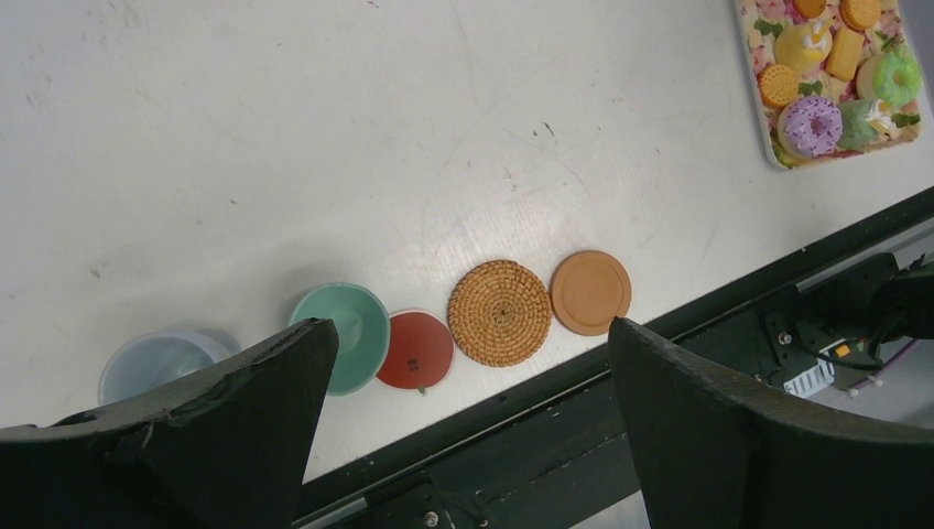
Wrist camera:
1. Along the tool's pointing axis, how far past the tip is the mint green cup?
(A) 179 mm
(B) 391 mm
(A)
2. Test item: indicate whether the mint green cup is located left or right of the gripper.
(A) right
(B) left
(B)
